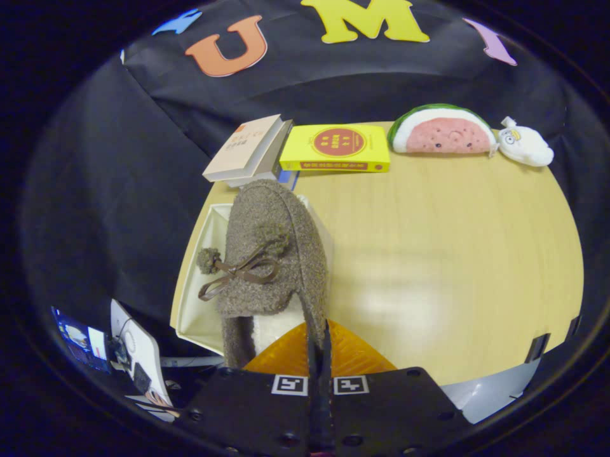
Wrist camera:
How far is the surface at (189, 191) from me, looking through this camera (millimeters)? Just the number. 897
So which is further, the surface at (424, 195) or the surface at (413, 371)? surface at (424, 195)
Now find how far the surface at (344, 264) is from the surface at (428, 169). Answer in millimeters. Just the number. 339
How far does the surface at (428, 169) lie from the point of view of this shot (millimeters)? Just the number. 418
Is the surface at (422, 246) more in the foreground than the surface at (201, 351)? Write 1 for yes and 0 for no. 1
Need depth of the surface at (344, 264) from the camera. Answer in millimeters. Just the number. 375
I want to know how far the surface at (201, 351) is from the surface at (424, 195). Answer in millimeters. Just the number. 1434
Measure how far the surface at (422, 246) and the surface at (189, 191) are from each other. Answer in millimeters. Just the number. 1014
